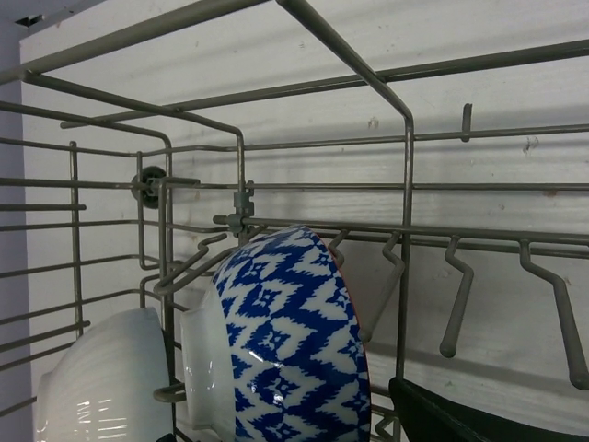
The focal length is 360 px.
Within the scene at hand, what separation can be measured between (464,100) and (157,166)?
265mm

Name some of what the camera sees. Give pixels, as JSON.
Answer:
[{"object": "blue-patterned bowl", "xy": [290, 349]}]

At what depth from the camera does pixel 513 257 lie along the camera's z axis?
18.4cm

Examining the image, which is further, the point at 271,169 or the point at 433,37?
the point at 271,169

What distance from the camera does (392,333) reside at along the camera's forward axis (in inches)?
8.90

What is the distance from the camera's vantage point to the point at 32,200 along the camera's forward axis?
1.617 feet

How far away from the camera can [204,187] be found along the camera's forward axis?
294mm

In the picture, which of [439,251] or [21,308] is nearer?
[439,251]

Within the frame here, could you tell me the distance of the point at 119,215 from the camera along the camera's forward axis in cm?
38.3

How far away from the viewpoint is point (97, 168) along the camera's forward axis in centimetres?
39.6

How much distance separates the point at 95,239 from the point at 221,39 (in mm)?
282

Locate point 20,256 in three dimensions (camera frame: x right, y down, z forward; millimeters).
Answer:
(-403, 42, 512)

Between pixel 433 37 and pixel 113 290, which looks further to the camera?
pixel 113 290

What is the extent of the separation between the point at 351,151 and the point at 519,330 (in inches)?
5.33

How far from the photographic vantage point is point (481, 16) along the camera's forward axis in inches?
6.84

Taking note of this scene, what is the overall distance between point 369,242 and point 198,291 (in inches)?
6.68

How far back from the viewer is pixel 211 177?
30.1 cm

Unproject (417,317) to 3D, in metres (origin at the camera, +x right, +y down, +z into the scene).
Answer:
(0.069, 0.054, 0.214)
